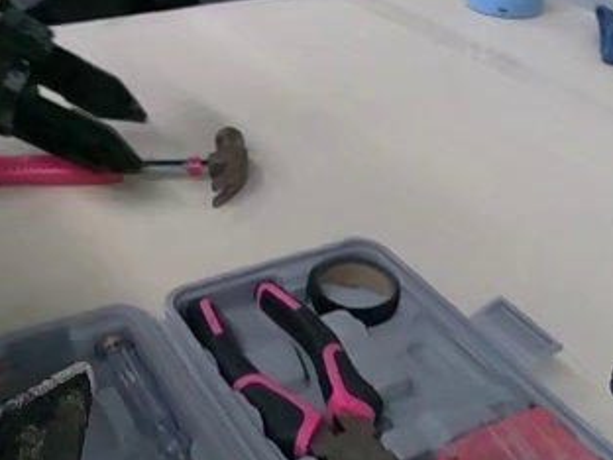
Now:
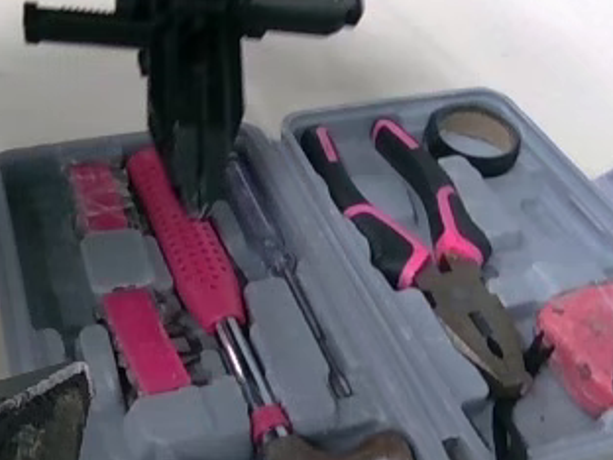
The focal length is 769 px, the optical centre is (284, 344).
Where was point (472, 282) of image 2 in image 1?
[366, 440]
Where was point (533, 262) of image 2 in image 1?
[423, 410]
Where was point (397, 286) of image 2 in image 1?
[293, 455]
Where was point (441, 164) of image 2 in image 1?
[324, 320]
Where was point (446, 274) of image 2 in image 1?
[340, 435]
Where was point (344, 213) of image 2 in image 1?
[234, 386]
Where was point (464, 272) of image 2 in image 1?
[357, 430]
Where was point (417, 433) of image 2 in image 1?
out of view
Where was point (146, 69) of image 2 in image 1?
moved
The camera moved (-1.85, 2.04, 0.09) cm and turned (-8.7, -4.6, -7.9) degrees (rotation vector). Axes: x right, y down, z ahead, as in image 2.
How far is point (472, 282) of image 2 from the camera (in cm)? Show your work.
Match in image 1: (366, 440)
Lens distortion: small
With the camera's turn undone = (366, 440) rotated by (8.7, 4.6, 7.9) degrees = (422, 338)
Disparity in y = 338 - 282 = 56 px
Pixels from centre = 338 - 344 = -6 px
Depth = (focal length × move down - pixels from centre × move ahead) / disparity = (769 × 2.04 - (-6) × 0.09) / 56 = (1568.76 - (-0.54)) / 56 = 1569.3 / 56 = 28.0 cm
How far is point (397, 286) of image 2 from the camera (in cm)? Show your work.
Match in image 1: (293, 455)
Lens distortion: small
With the camera's turn undone = (293, 455) rotated by (8.7, 4.6, 7.9) degrees = (347, 342)
Disparity in y = 342 - 286 = 56 px
Pixels from centre = 342 - 344 = -2 px
Depth = (focal length × move down - pixels from centre × move ahead) / disparity = (769 × 2.04 - (-2) × 0.09) / 56 = (1568.76 - (-0.18)) / 56 = 1568.94 / 56 = 28.0 cm
